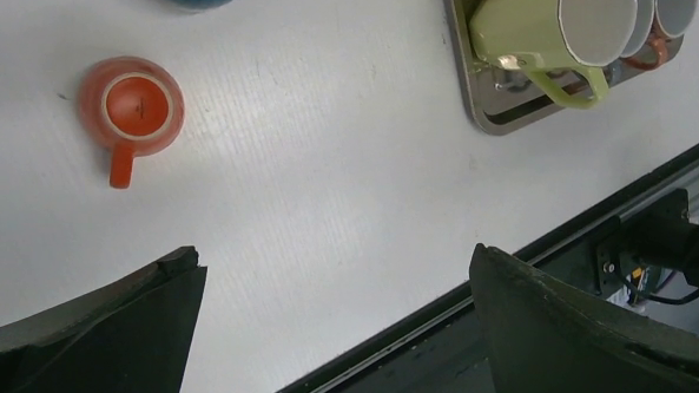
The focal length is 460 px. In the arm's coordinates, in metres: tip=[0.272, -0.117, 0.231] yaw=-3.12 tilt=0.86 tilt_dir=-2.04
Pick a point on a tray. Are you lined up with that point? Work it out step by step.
Tray: at (502, 100)
Spot straight below the gripper: (198, 187)
Offset right in the image ≈ 0.291 m
Offset up in the image ≈ 0.070 m
Image right, in the arm's axes = (cos(yaw), sin(yaw)) = (cos(-3.12), sin(-3.12)) = (-1.000, -0.022)
Image up, in the arm's axes = (-sin(yaw), cos(yaw)) = (0.022, -1.000)
Move = offset right × image right + offset up × image up = 0.291 × (-1.000, -0.022) + 0.070 × (0.022, -1.000) = (-0.289, -0.076) m
Goal = tip + move = (0.272, -0.117) + (-0.289, -0.076) = (-0.017, -0.193) m
Distance to move = √((-0.289)² + (-0.076)²) = 0.299 m
Lined up (within 0.02 m)? 0.299 ≥ 0.02, so no
